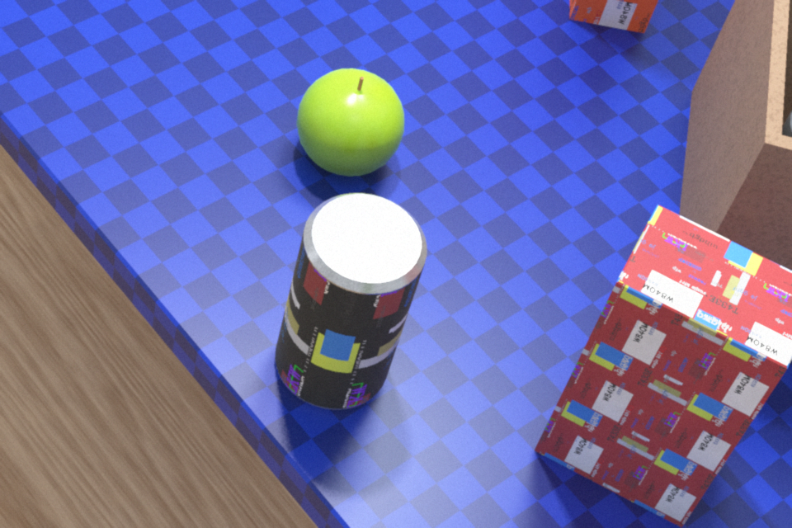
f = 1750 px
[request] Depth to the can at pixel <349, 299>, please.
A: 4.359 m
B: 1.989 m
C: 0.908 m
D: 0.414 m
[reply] C
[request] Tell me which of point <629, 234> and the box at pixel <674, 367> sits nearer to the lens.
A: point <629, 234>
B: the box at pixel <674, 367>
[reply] B
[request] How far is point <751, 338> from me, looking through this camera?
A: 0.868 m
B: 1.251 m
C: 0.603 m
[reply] A
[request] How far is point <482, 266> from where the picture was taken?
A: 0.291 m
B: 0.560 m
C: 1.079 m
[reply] C
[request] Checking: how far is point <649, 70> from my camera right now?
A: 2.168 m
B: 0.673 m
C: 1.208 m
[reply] C
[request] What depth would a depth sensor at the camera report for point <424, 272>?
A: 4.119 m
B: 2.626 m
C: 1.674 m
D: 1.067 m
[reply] D
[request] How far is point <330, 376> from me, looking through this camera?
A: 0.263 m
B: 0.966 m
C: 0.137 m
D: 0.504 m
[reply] B
